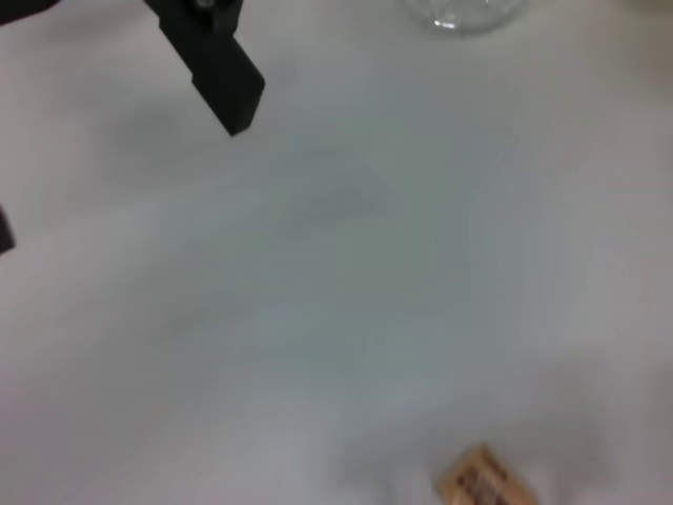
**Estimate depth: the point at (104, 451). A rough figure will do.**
Maybe 23 centimeters.

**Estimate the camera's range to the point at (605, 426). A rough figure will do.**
Estimated at 22 centimeters.

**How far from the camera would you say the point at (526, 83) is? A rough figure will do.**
26 centimeters from the camera.

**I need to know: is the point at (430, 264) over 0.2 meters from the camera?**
yes

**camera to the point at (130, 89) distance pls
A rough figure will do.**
Estimated at 27 centimeters.

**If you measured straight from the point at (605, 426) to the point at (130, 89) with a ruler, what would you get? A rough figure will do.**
It's about 23 centimeters.

